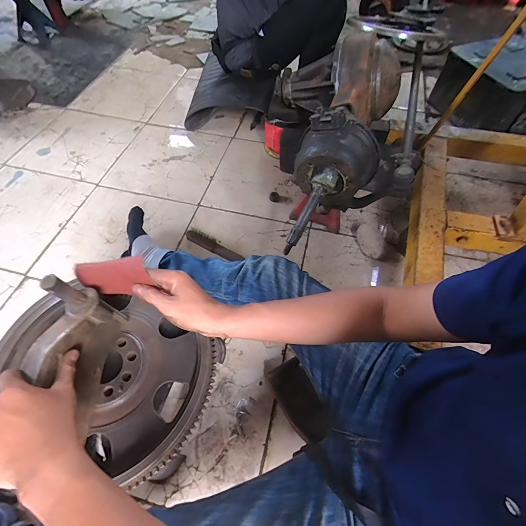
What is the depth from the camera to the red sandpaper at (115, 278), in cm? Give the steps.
Opposite edges: (80, 282), (147, 273)
Real size parallel to the image plane ≈ 9.0 cm
Apparent size = √((147 - 80)² + (282 - 273)²) = 68 px
Focal length ≈ 290 px
Distance from the camera = focal length · real size / apparent size = 290 · 9.0 / 68 = 38.4 cm
